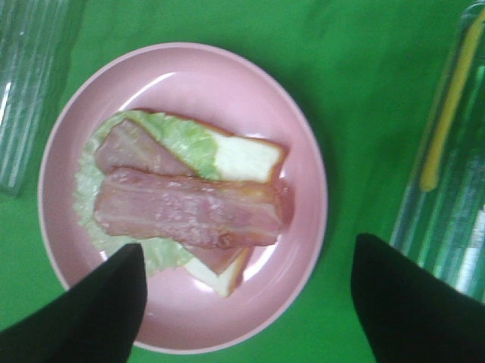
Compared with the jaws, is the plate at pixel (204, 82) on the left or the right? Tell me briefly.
I'm going with left.
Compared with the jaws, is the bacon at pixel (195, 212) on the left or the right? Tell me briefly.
I'm going with left.
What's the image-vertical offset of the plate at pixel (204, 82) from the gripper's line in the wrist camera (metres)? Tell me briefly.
Just 0.031 m up.
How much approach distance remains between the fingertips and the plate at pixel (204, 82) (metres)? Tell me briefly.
Approximately 0.184 m.
